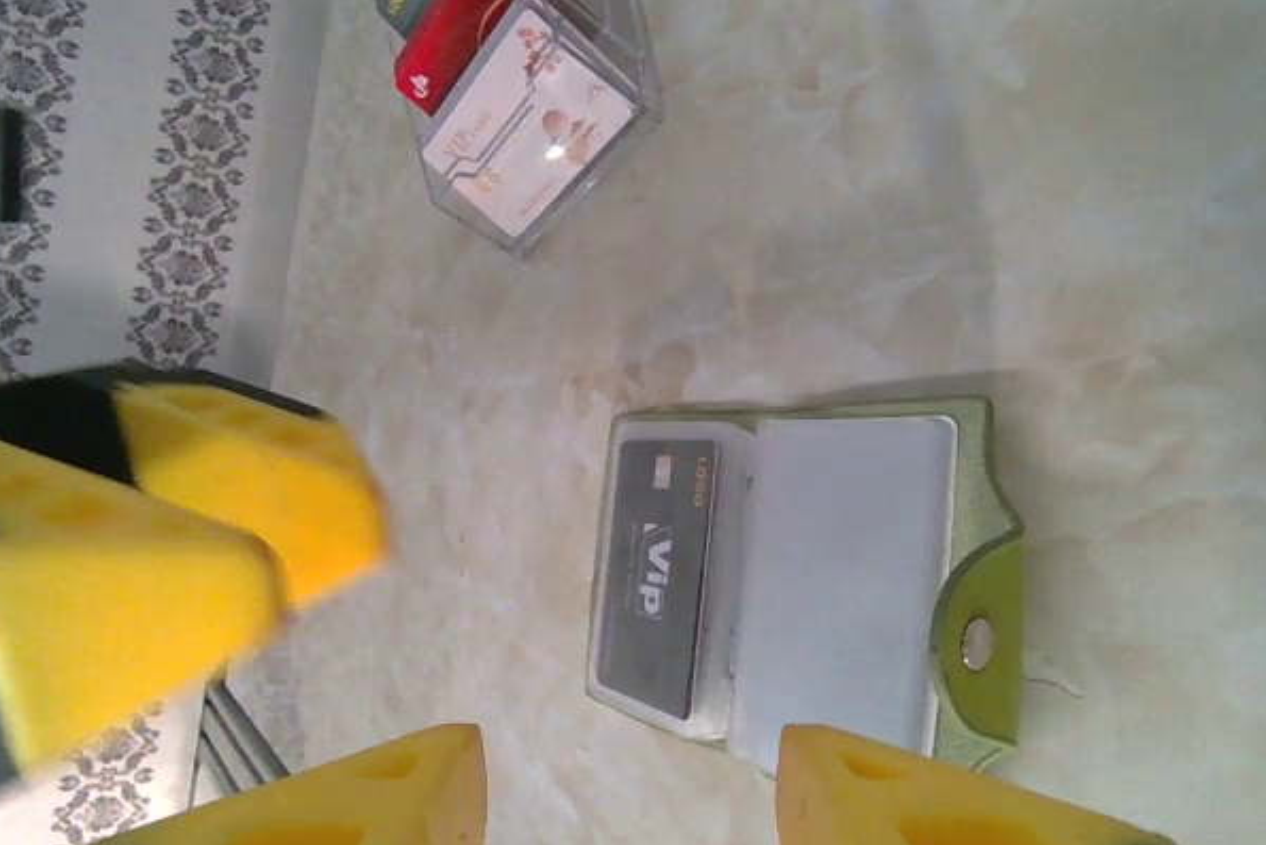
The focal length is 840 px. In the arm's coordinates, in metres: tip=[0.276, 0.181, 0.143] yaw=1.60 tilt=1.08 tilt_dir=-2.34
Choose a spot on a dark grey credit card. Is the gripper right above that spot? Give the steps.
Dark grey credit card: at (660, 569)
Spot straight below the gripper: (1131, 710)
Offset right in the picture ≈ -0.132 m
Offset up in the picture ≈ 0.038 m
Picture right, in the arm's axes = (cos(yaw), sin(yaw)) = (cos(1.60), sin(1.60)) = (-0.029, 1.000)
Picture up, in the arm's axes = (-sin(yaw), cos(yaw)) = (-1.000, -0.029)
Move = offset right × picture right + offset up × picture up = -0.132 × (-0.029, 1.000) + 0.038 × (-1.000, -0.029) = (-0.034, -0.133) m
New position = tip + move = (0.276, 0.181) + (-0.034, -0.133) = (0.242, 0.048) m
Distance to move = √((-0.034)² + (-0.133)²) = 0.137 m
Lined up (within 0.02 m)? 0.137 ≥ 0.02, so no
